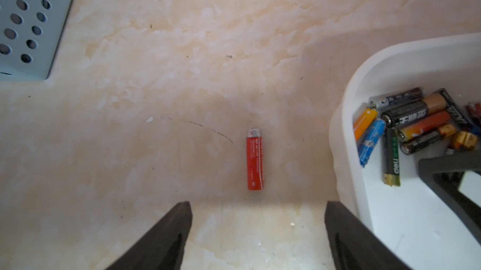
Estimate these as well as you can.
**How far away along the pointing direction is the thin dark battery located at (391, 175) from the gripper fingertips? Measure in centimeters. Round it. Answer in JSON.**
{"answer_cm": 4}

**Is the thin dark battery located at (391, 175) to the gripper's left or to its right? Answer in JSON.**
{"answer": "right"}

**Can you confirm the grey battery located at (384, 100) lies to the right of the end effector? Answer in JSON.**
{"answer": true}

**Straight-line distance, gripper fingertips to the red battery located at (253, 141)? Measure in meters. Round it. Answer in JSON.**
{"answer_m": 0.06}

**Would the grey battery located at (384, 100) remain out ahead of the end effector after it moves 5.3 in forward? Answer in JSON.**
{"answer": false}

